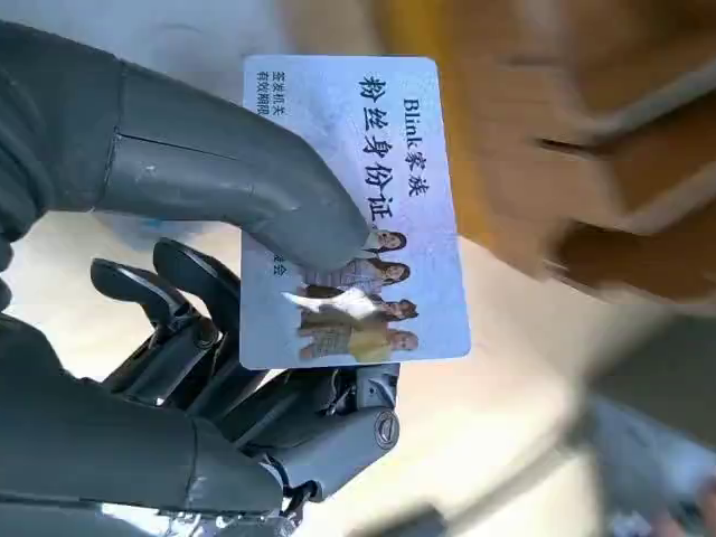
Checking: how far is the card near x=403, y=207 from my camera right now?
0.125 m
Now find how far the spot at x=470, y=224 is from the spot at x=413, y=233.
0.091 m
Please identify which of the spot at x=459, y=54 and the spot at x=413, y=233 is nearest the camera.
the spot at x=413, y=233
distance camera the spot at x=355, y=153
0.125 m
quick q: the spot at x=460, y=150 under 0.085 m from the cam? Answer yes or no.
no
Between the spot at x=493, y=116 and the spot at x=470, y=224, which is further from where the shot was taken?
the spot at x=470, y=224
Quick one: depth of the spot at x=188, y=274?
0.141 m
